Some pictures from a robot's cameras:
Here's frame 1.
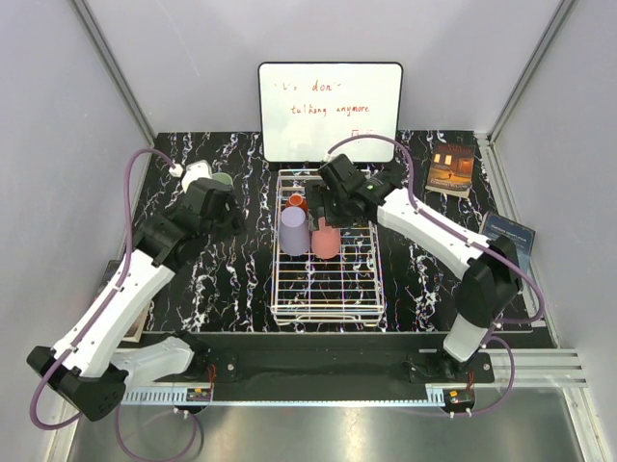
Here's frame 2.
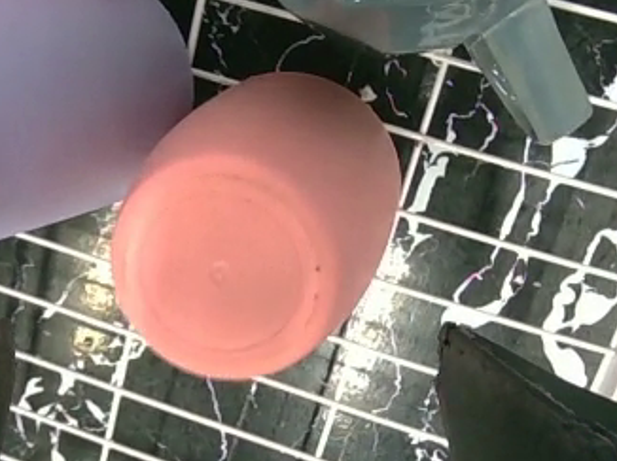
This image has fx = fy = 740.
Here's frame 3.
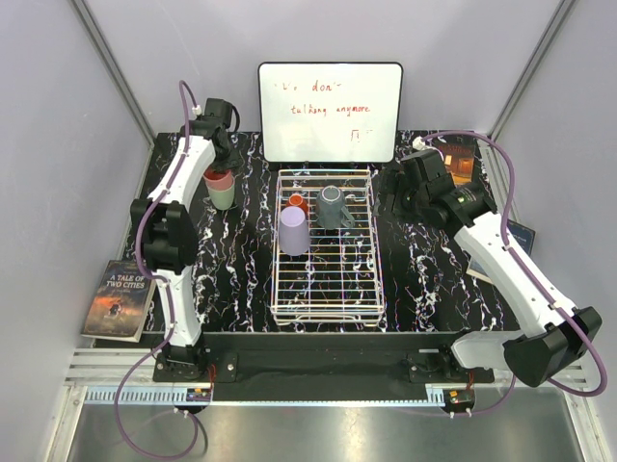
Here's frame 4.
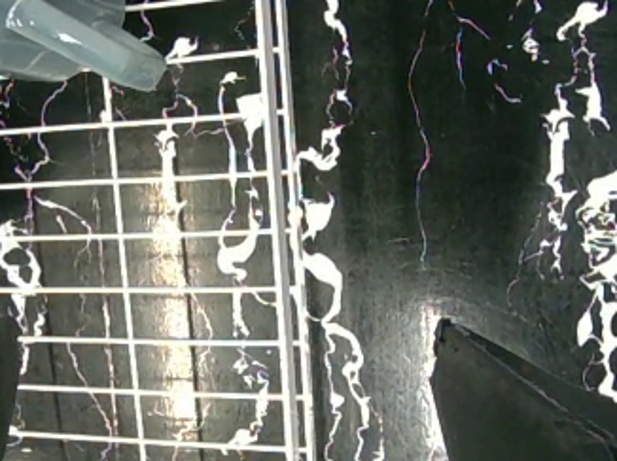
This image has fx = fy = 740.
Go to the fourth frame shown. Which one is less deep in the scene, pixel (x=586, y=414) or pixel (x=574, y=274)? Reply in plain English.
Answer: The closer one is pixel (x=586, y=414).
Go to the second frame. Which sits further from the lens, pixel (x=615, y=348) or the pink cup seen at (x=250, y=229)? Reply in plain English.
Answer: Pixel (x=615, y=348).
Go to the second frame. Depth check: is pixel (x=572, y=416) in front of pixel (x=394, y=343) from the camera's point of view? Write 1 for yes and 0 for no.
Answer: 1
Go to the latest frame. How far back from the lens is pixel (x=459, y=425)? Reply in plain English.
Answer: Looks like 134 mm.
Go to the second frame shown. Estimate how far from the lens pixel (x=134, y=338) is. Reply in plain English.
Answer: That's 335 mm.
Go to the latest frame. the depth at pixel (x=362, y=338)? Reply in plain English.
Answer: Pixel (x=362, y=338) sits about 384 mm away.
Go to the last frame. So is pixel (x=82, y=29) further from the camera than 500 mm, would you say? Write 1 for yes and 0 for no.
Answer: 0
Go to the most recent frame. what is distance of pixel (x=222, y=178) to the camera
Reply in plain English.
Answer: Its depth is about 382 mm.
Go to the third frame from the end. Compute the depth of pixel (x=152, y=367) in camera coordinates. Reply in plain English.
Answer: Its depth is about 338 mm.
